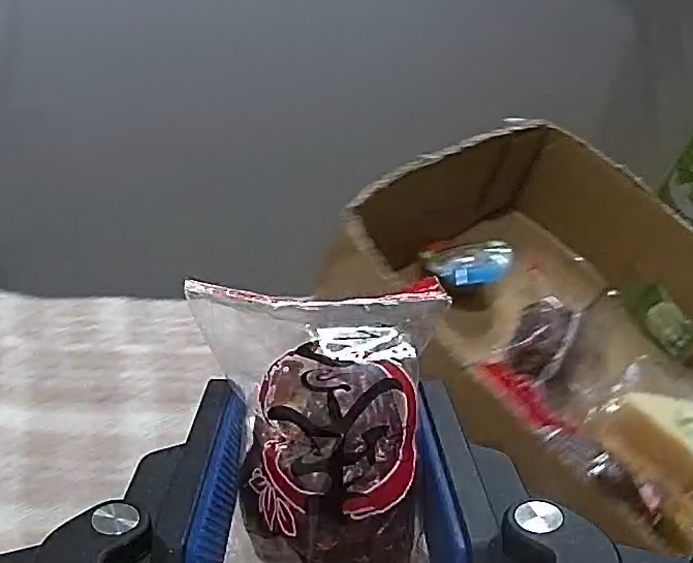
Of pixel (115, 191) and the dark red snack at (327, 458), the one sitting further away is pixel (115, 191).
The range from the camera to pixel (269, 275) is 33 inches.
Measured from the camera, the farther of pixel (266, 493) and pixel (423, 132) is pixel (423, 132).
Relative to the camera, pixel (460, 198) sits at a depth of 12 inches.
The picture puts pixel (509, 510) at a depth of 3 inches.
